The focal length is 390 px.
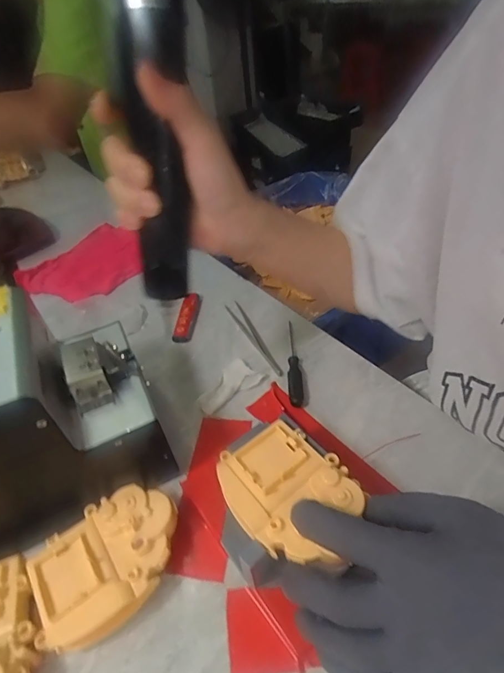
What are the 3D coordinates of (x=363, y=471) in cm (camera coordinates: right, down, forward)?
(9.1, 10.9, 32.2)

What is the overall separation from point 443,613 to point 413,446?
0.542ft

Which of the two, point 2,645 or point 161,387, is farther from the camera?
point 161,387

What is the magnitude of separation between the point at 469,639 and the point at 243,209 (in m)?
0.260

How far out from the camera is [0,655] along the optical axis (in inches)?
9.02

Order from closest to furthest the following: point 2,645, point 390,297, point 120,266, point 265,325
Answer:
point 2,645 < point 390,297 < point 265,325 < point 120,266

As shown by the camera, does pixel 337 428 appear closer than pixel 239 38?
Yes

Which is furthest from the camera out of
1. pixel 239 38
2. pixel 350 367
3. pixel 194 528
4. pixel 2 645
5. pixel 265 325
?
pixel 239 38

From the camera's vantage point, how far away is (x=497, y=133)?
0.741 feet

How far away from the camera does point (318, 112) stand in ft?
7.160

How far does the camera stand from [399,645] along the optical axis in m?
0.184

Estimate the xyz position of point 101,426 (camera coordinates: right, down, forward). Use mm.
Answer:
(-107, 64, 280)

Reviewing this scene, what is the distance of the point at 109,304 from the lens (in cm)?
49.4

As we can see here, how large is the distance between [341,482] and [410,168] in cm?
22.8

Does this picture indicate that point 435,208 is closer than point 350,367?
Yes

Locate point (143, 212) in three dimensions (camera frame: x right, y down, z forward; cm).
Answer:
(-6.7, -7.7, 24.4)

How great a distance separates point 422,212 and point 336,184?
63.3 centimetres

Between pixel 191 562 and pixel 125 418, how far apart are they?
0.113 meters

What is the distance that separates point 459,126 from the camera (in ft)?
0.795

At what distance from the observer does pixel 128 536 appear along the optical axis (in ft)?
0.895

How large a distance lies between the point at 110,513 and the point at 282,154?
2.048m

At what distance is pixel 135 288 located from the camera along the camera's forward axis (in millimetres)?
523

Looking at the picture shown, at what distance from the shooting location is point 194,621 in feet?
0.850
